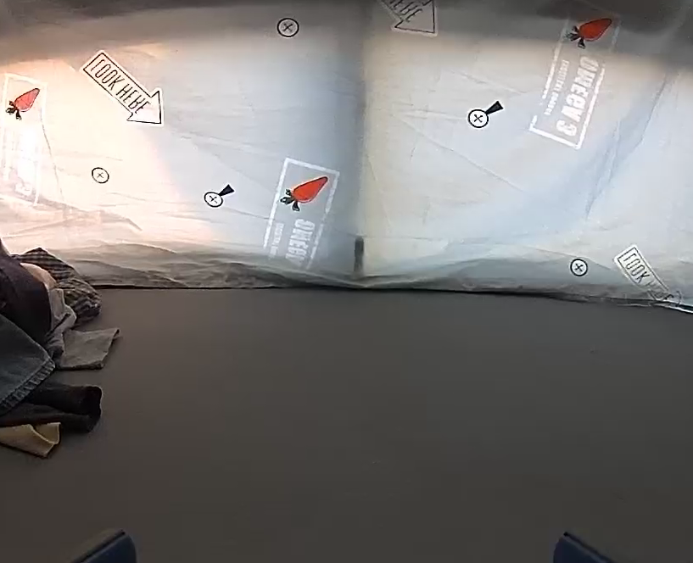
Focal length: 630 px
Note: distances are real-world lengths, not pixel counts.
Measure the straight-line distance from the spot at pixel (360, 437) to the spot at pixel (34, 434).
Straight-line distance, the spot at pixel (360, 437) to the spot at pixel (34, 434): 35.0 cm.

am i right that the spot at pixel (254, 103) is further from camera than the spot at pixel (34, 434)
Yes.

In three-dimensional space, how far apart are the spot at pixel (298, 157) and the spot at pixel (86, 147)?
Measured in 3D, the distance from the spot at pixel (298, 157) to the spot at pixel (86, 147) is 33.5 cm.

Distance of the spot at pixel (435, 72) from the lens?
Seen from the camera, the spot at pixel (435, 72) lies at a depth of 86.0 cm.

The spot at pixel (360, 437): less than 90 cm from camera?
Yes.

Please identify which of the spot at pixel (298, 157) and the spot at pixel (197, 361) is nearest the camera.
Of the two, the spot at pixel (298, 157) and the spot at pixel (197, 361), the one nearest the camera is the spot at pixel (197, 361).

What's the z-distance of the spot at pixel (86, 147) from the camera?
The spot at pixel (86, 147) is at a depth of 91.5 cm.

